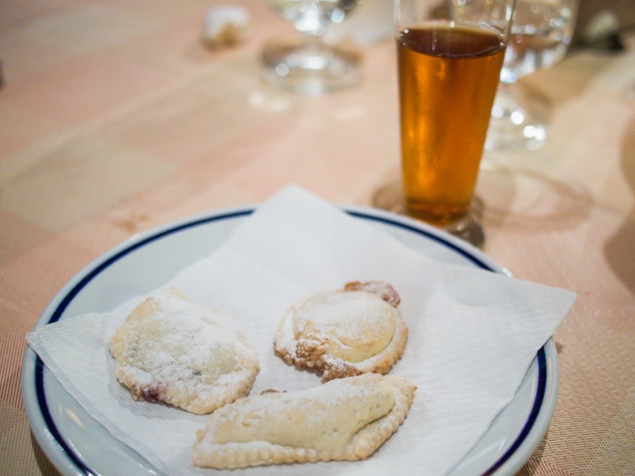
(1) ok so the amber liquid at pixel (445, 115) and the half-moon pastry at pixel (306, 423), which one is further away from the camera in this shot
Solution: The amber liquid lies farther out.
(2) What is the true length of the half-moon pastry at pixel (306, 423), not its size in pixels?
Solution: It comes to about 8.1 centimetres.
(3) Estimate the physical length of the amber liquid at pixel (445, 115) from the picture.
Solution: Maybe 9.7 centimetres.
